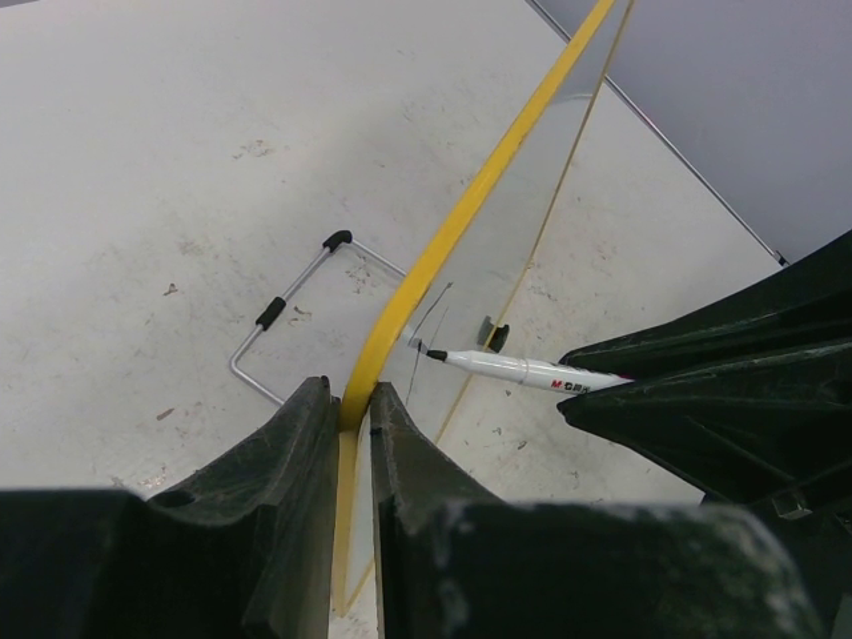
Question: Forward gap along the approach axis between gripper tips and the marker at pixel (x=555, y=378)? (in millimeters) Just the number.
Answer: 35

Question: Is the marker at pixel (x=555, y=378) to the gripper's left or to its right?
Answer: right

